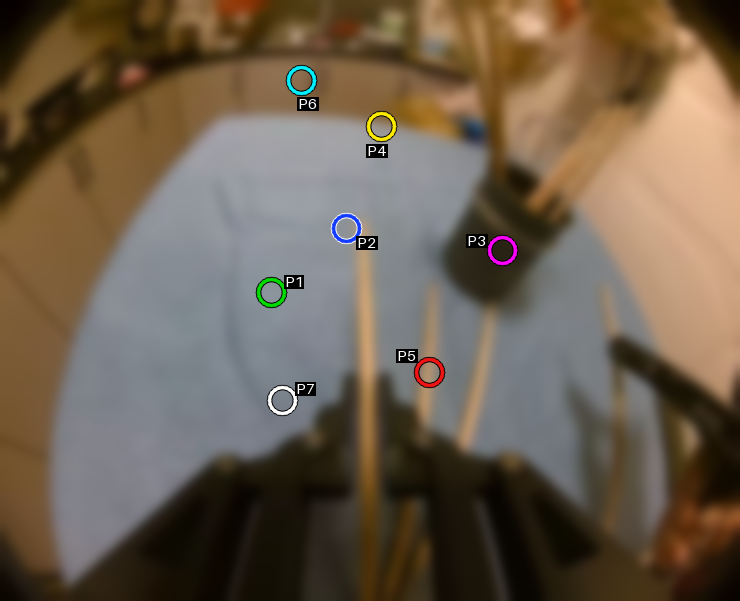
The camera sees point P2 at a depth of 248 mm.
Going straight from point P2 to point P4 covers 291 mm.
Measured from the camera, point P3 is 186 mm away.
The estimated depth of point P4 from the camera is 412 mm.
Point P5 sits 182 mm from the camera.
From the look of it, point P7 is 156 mm from the camera.
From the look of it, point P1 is 196 mm from the camera.
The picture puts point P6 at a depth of 938 mm.
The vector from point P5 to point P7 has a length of 95 mm.
